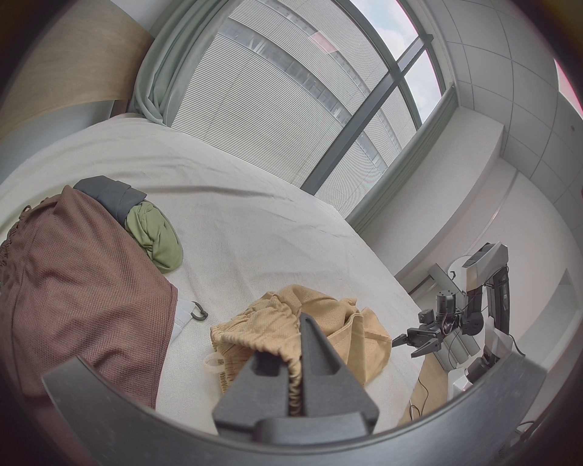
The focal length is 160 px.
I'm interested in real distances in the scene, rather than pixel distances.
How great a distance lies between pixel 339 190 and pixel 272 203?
3.914ft

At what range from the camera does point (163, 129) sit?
626mm

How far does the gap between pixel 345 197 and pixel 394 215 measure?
2.587 feet

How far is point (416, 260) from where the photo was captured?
1.735m

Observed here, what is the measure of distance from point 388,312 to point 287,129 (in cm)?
136.7

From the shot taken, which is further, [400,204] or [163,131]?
[400,204]

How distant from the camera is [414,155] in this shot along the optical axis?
153.1cm

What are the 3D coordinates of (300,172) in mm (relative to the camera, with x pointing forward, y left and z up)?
(1455, -95, 583)

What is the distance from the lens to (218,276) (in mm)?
270

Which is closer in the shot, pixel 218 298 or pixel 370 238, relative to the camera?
pixel 218 298

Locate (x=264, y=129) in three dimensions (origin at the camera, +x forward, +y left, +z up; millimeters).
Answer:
(1057, 202, 789)

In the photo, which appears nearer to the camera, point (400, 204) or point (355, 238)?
point (355, 238)

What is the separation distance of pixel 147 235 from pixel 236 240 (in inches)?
7.97

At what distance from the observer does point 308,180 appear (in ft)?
5.066

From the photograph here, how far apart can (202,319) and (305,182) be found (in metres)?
1.532

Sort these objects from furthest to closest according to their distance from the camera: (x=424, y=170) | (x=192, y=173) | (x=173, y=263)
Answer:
(x=424, y=170)
(x=192, y=173)
(x=173, y=263)

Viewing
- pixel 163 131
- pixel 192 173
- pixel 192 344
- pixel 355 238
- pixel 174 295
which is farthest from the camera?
pixel 355 238

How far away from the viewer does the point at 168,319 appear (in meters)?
0.148

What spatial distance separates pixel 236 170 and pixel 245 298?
68.9cm

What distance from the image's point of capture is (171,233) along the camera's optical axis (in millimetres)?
235

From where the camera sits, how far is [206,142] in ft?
3.113

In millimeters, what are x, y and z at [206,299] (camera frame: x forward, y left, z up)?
(224, 136, -108)

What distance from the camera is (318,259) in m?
0.548
